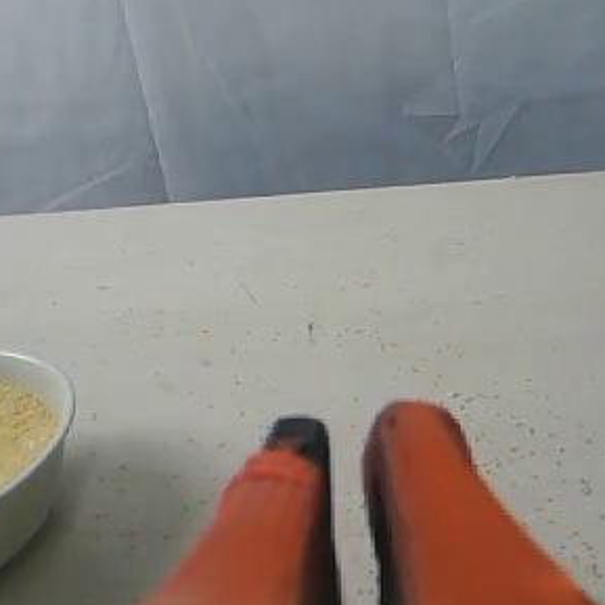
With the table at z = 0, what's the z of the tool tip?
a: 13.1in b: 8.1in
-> b
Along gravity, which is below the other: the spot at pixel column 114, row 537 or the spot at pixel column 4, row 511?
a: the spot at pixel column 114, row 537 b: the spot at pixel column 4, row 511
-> a
